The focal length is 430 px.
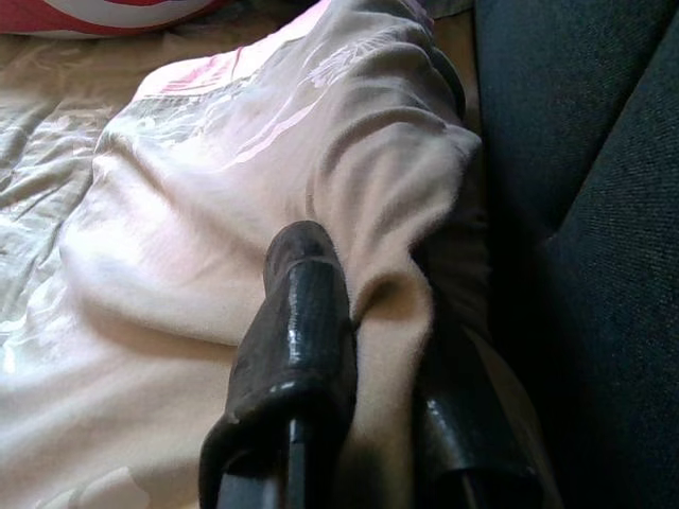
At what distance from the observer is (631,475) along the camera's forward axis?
5.20 inches

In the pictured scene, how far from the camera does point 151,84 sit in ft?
1.54

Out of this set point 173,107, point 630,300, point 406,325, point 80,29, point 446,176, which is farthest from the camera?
point 80,29

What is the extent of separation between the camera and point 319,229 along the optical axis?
90 millimetres

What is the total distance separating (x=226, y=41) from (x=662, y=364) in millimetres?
719

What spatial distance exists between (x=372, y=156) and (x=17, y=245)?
0.57 m

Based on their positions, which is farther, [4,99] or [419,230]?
[4,99]

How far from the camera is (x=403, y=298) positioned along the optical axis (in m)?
0.07

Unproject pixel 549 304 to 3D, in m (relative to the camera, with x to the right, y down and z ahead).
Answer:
(0.102, 0.027, 0.207)

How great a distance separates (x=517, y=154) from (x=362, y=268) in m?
0.25

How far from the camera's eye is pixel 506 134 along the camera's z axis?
314 mm

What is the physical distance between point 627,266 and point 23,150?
2.466 ft

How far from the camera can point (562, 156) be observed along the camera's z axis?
0.20 metres

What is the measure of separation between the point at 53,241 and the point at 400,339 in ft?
1.89

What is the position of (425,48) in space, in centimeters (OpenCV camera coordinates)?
(4.7, -11.0, 23.2)

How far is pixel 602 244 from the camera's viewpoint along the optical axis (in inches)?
6.12

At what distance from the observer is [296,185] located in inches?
5.09

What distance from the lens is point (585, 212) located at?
17.3 cm

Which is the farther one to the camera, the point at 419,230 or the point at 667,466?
the point at 667,466

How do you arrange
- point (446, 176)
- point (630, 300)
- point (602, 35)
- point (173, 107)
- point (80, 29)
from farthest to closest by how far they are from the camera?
point (80, 29) > point (173, 107) > point (602, 35) > point (630, 300) > point (446, 176)

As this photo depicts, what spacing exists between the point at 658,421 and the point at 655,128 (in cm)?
8.5

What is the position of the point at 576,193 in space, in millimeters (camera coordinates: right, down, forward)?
(105, -24, 187)
